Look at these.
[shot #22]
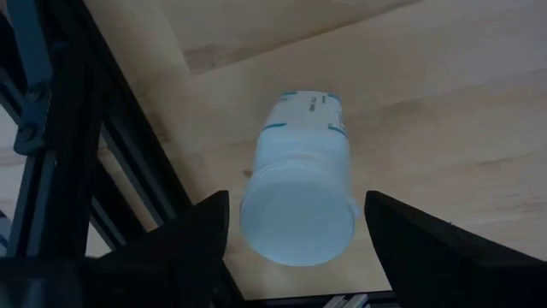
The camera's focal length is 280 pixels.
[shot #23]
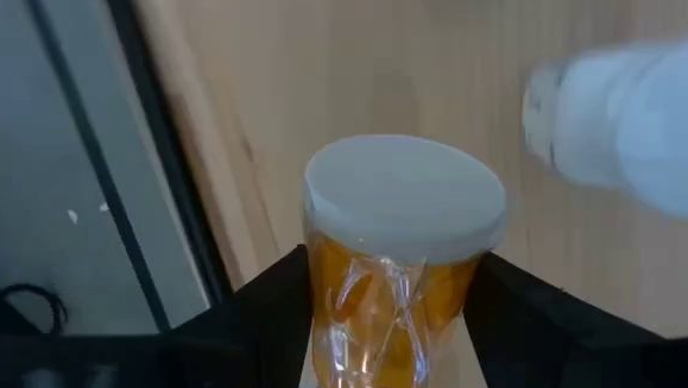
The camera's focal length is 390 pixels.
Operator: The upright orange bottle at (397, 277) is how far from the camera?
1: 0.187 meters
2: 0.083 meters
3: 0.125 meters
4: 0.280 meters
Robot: 2
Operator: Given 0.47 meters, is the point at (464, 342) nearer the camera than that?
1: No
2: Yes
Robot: 2
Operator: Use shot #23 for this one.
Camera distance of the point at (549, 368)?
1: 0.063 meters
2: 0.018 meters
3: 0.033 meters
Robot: 1
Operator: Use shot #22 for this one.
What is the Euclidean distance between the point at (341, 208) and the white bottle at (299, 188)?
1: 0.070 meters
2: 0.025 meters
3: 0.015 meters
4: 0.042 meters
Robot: 3
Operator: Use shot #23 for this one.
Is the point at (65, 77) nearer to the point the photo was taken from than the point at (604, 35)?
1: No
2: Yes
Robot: 1
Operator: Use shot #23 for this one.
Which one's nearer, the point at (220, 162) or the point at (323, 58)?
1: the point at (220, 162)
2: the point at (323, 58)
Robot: 2
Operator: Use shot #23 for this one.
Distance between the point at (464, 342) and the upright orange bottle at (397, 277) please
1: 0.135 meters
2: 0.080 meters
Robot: 1
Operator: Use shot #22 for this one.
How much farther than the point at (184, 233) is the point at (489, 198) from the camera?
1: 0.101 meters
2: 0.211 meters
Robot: 1
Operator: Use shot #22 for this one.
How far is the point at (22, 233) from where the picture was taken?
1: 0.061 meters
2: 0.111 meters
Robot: 2
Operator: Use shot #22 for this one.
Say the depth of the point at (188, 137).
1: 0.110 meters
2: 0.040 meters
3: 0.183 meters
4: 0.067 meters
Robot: 3
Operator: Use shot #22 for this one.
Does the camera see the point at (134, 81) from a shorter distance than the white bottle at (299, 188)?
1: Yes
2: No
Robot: 2
